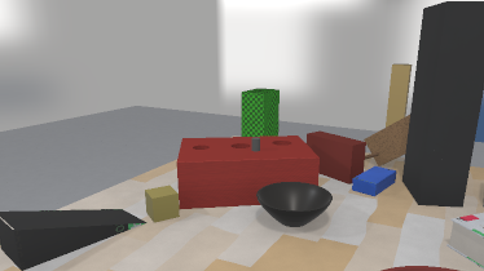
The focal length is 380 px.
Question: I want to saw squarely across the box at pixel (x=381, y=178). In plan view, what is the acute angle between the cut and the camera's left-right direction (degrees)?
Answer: 44

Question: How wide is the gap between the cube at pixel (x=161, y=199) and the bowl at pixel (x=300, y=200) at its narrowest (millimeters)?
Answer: 84

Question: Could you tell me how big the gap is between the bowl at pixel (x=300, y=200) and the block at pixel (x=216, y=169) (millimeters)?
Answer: 5

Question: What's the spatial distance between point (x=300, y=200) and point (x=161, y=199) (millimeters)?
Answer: 153

